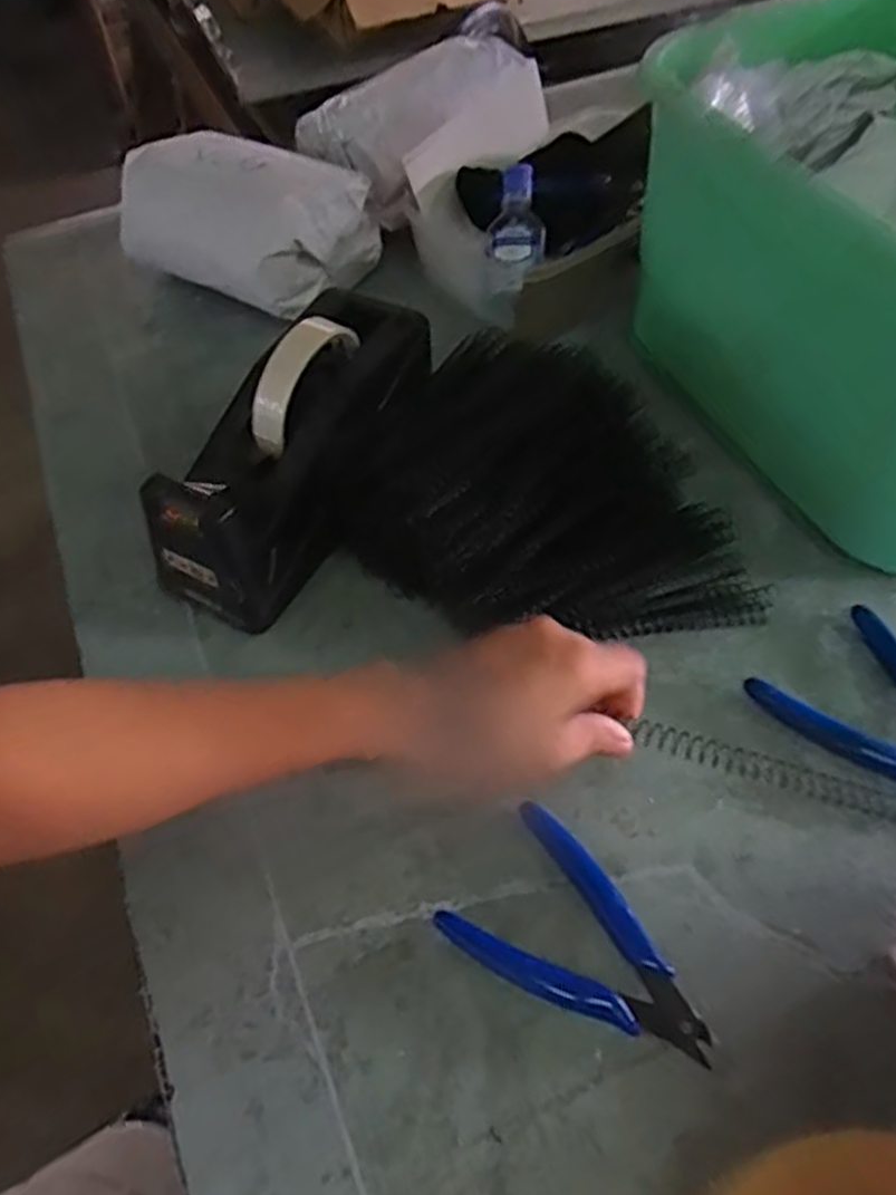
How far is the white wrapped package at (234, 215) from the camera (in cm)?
66.9
